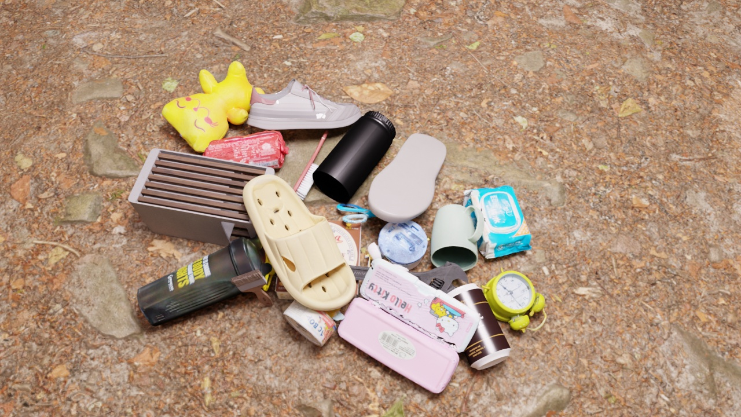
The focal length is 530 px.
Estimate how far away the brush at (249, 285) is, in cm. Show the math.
Opposite edges: (255, 270), (267, 306)
Real size parallel to the image plane ≈ 6.3 cm
Size in the image = sqrt((267 - 255)^2 + (306 - 270)^2) = 38 px
Distance from the camera = focal length * real size / size in the image = 530 * 6.3 / 38 = 87.9 cm
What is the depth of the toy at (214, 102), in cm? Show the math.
Opposite edges: (175, 129), (244, 67)
Real size parallel to the image plane ≈ 19.1 cm
Size in the image = sqrt((244 - 175)^2 + (129 - 67)^2) = 93 px
Distance from the camera = focal length * real size / size in the image = 530 * 19.1 / 93 = 108.8 cm
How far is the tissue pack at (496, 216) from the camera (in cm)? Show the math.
Opposite edges: (485, 187), (508, 255)
Real size parallel to the image plane ≈ 13.2 cm
Size in the image = sqrt((508 - 485)^2 + (255 - 187)^2) = 72 px
Distance from the camera = focal length * real size / size in the image = 530 * 13.2 / 72 = 97.2 cm
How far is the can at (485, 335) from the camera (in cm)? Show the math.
Opposite edges: (463, 284), (494, 365)
Real size parallel to the image plane ≈ 14.4 cm
Size in the image = sqrt((494 - 463)^2 + (365 - 284)^2) = 87 px
Distance from the camera = focal length * real size / size in the image = 530 * 14.4 / 87 = 87.7 cm
